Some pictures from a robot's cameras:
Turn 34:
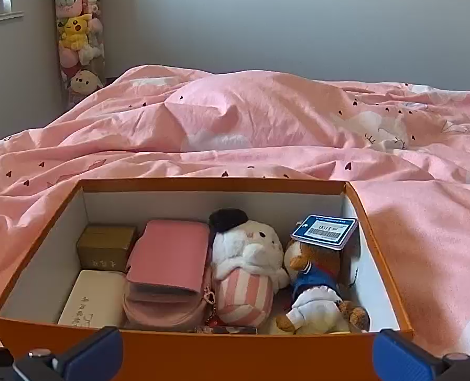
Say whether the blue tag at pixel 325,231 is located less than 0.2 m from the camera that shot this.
No
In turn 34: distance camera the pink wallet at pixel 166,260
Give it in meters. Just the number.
0.375
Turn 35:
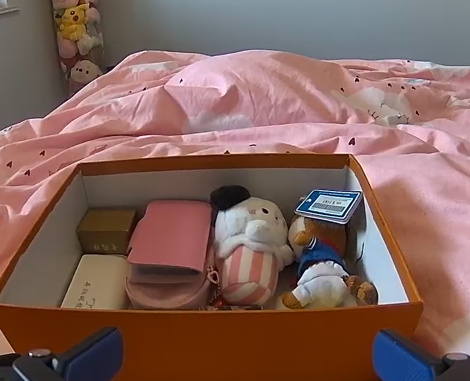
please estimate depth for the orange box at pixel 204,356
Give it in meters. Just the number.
0.236
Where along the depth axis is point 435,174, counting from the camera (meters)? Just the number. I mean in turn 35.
0.369
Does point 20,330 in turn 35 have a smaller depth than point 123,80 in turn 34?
Yes
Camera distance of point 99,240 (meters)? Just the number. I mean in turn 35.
0.396
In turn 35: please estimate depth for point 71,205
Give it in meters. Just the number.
0.387
